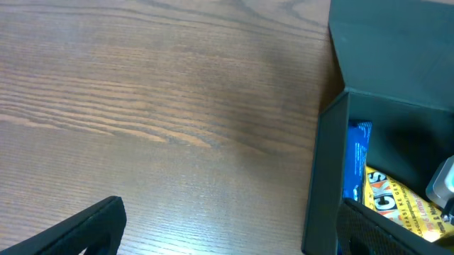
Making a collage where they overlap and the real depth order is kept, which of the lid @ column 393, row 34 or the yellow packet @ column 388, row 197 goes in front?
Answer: the yellow packet
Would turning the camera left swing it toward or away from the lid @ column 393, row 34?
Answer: away from
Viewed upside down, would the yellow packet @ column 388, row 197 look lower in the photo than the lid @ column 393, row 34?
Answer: no
